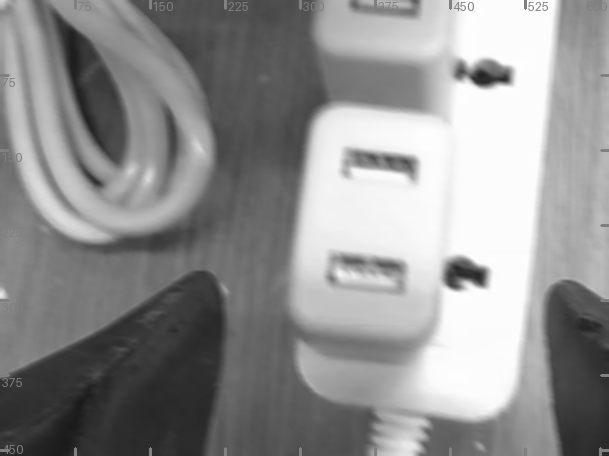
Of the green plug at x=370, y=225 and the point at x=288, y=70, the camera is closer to the green plug at x=370, y=225.
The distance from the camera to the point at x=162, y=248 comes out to 8 inches.
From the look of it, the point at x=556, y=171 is 8 inches from the camera.
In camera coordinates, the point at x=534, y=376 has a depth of 8 inches.
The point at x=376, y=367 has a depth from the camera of 6 inches.
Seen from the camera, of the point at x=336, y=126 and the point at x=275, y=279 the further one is the point at x=275, y=279.
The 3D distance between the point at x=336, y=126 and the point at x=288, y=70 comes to 4 inches.
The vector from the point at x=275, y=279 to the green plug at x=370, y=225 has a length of 3 inches.
